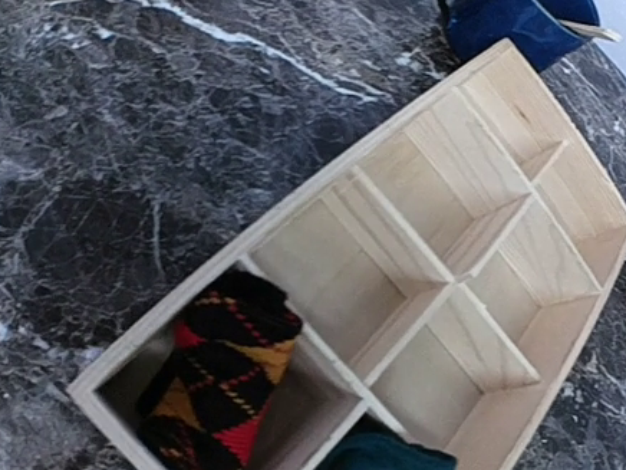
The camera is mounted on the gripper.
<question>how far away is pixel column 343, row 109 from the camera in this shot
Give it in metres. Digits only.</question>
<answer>0.285</answer>
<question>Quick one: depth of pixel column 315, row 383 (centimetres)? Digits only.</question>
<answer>20.3</answer>
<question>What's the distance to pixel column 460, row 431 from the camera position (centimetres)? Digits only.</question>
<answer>24.8</answer>
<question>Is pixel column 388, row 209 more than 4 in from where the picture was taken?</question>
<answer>yes</answer>
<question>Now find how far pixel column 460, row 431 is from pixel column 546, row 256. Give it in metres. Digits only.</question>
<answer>0.115</answer>
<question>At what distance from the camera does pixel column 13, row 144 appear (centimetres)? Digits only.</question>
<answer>20.9</answer>
